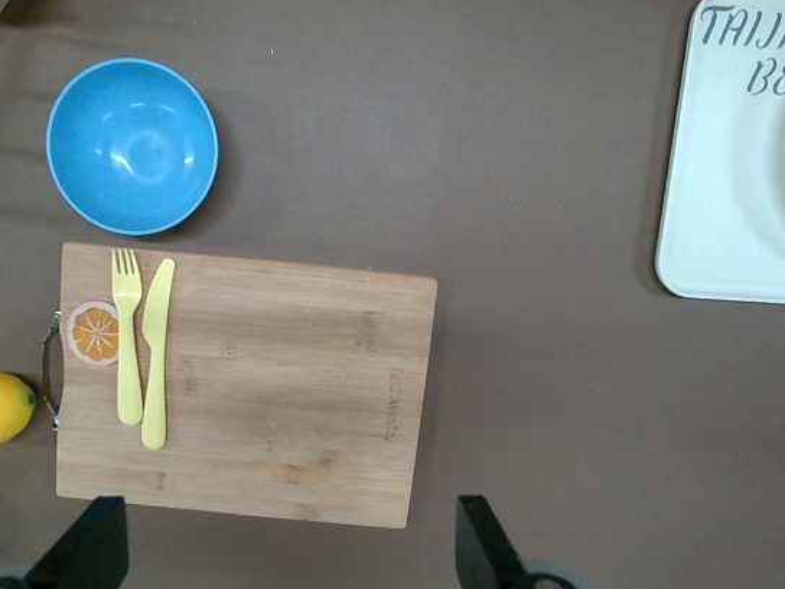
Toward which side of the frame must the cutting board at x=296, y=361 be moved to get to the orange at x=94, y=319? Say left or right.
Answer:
left
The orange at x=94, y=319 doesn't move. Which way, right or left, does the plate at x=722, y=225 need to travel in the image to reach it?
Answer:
left
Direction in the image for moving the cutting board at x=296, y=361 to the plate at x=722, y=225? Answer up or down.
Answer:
up
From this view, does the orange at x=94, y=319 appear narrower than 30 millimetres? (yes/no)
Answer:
no
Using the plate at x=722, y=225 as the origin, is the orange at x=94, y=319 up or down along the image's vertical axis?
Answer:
down
